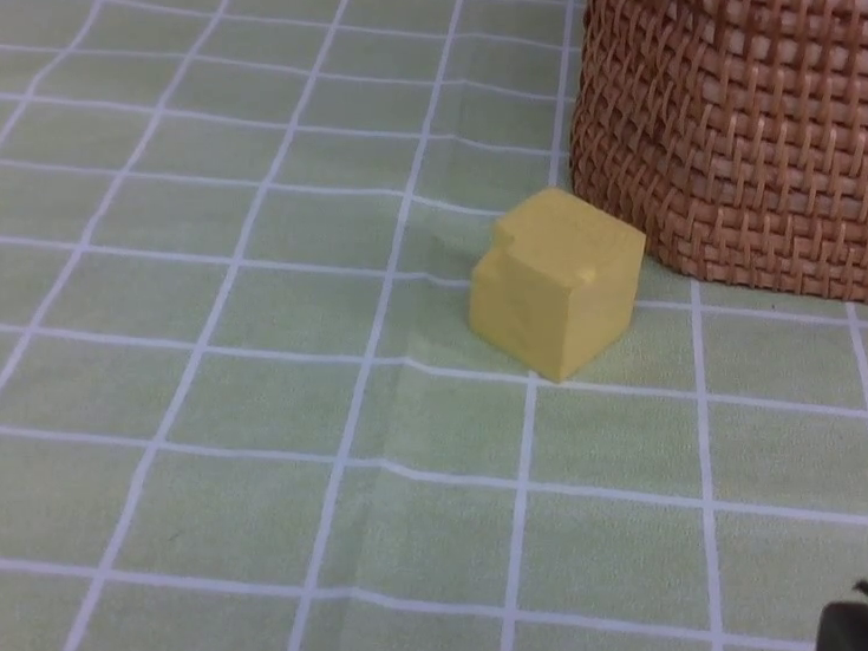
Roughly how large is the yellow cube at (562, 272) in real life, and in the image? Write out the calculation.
Real span ≈ 4.8 cm
Edge pixels: (517, 360), (596, 208)
Span in pixels = √((596 − 517)² + (360 − 208)²) = 171 px
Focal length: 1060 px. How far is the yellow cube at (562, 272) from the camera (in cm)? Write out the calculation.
Distance = focal length × real span / span in pixels = 1060 × 4.8 / 171 = 29.8 cm
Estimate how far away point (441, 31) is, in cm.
45.2
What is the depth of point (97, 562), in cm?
25.1
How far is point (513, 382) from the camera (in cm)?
30.2
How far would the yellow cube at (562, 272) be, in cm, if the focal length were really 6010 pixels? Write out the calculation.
Distance = focal length × real span / span in pixels = 6010 × 4.8 / 171 = 168.7 cm
